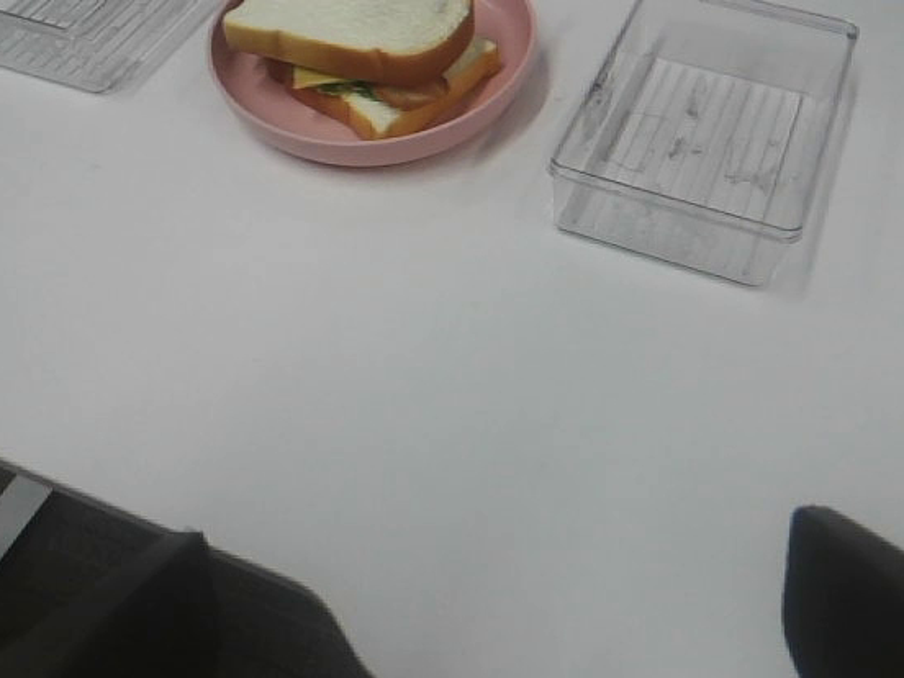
up-down alignment to the slice at (384, 41), tool frame: Up: 7.6 centimetres.
pre-approach end effector alignment for the plate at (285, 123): Left: 11.5 centimetres, up: 3.0 centimetres.
fingertip approach distance the slice at (384, 41): 40.2 centimetres.
the slice at (384, 41) lateral position vs fingertips: Left: 5.1 centimetres.
